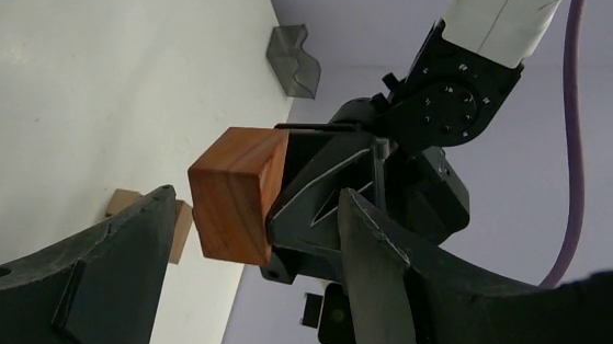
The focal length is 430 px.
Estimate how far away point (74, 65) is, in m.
0.41
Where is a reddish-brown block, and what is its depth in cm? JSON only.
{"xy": [236, 176], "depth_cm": 16.0}
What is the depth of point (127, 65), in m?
0.48
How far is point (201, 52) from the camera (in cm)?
61.6
